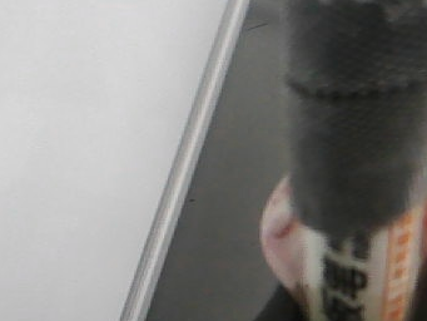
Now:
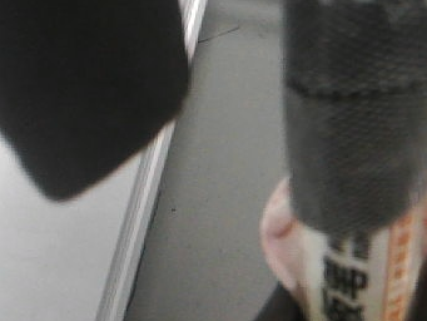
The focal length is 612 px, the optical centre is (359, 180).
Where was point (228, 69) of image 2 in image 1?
[255, 61]
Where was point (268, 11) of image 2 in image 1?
hidden
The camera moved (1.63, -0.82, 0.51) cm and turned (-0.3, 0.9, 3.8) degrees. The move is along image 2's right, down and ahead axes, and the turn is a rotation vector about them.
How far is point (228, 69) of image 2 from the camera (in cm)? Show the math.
Same point in image 1: (255, 61)
Lens distortion: small
With the camera's turn undone = (255, 61) rotated by (0.3, -0.9, -3.8) degrees = (237, 65)
Parallax in x = 237 − 228 = 9 px, too small to triangulate
Estimated depth ≈ 116.5 cm
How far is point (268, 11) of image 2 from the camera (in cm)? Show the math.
Same point in image 1: hidden, so can't triangulate
Estimated depth ≈ 120.5 cm
